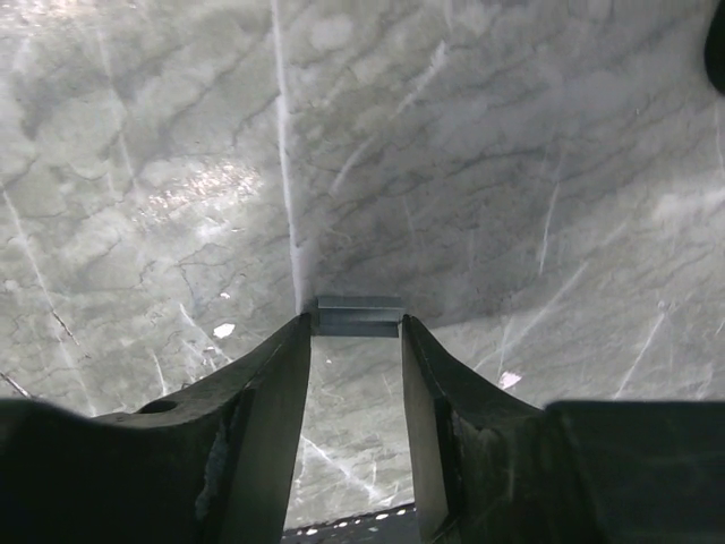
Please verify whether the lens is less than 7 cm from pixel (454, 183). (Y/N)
N

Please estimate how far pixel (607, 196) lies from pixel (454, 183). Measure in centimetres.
approx 4.5 cm

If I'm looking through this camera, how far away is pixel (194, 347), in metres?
That's 0.155 m.

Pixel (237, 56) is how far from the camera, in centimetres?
The camera is 10.3 cm from pixel (237, 56).

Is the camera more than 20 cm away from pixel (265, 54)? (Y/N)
N

